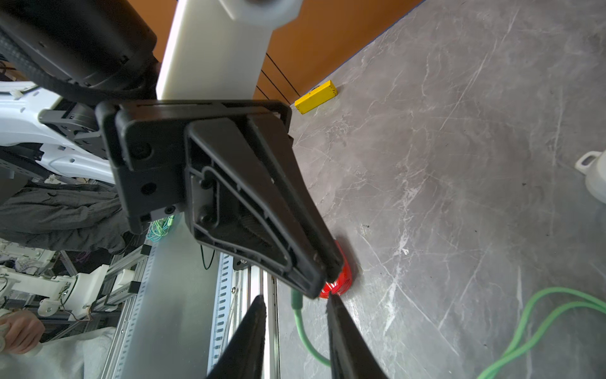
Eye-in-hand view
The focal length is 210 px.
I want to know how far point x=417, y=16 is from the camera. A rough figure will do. 39 cm
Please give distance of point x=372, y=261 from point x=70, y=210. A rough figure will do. 162 cm
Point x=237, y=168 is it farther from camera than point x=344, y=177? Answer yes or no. no
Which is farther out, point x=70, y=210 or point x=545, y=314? point x=70, y=210
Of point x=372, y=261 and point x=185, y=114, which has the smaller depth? point x=185, y=114
